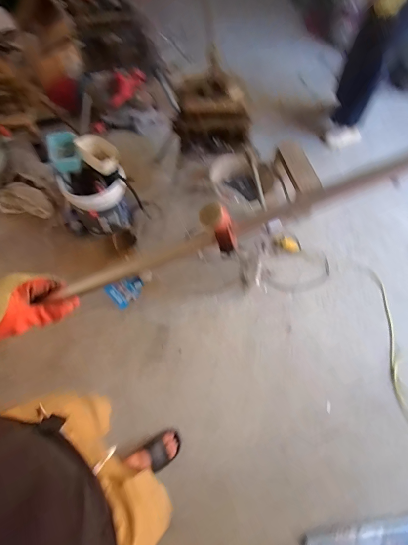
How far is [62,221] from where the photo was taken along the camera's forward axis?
1891mm

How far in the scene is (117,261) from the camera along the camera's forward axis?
1732 mm

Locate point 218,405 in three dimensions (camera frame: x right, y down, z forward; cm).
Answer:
(6.6, 62.0, 150.1)

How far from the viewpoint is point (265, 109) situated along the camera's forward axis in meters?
2.38

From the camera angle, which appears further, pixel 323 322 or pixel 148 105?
pixel 148 105

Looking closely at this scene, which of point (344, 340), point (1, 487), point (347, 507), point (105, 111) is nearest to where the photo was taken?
point (1, 487)

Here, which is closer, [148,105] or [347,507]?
[347,507]

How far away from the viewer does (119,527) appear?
0.56 metres

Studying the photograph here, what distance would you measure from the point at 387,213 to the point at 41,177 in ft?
7.12

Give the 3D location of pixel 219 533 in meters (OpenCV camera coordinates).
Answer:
(0.060, 1.015, 1.248)

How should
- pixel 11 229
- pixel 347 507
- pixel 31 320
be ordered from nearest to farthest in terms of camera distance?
pixel 31 320
pixel 347 507
pixel 11 229

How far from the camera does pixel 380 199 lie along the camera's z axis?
80.52 inches

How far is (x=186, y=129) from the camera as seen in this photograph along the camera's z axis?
1.48 metres

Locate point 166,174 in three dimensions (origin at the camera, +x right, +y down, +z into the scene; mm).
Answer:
(-244, -640, 2096)

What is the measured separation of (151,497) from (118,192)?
4.118ft

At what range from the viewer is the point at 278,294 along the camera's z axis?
1.70 meters

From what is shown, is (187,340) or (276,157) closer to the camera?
(187,340)

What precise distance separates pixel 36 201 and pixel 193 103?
3.713 feet

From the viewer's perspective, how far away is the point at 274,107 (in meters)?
2.35

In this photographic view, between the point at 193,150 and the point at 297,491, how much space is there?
1.56 m

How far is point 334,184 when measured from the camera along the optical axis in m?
2.06

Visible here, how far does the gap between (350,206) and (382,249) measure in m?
0.33

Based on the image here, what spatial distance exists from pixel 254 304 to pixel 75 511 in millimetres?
1387
